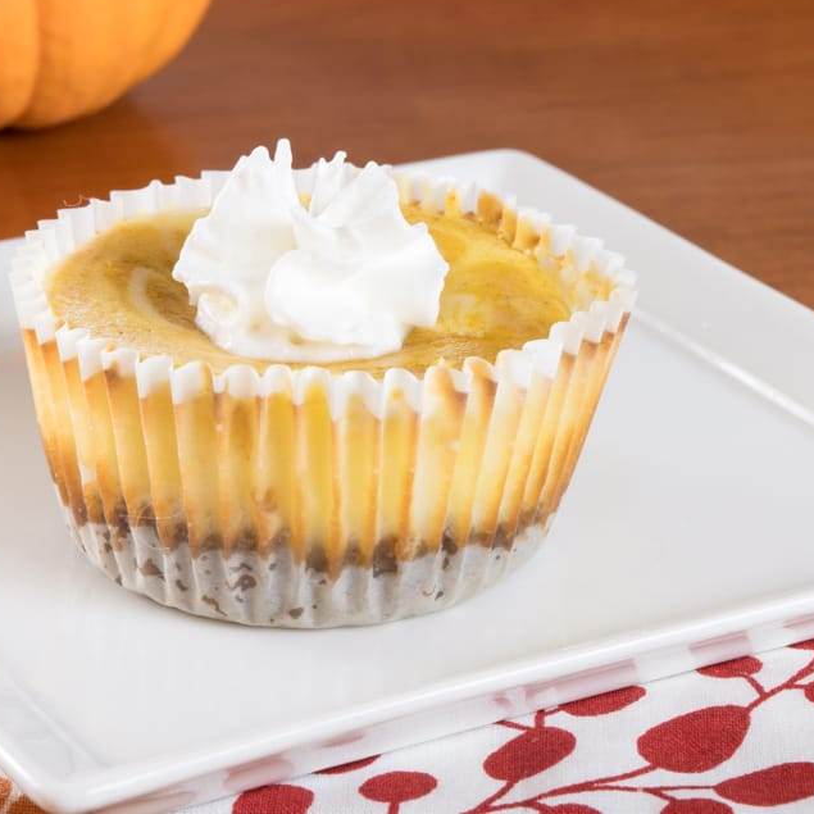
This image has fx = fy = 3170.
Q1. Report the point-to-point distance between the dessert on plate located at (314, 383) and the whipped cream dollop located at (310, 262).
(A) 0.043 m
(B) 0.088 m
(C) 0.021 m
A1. (C) 0.021 m

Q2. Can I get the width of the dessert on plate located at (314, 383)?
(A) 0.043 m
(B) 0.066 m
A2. (B) 0.066 m

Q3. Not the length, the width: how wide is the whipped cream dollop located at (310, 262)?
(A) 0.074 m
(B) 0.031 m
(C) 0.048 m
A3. (B) 0.031 m

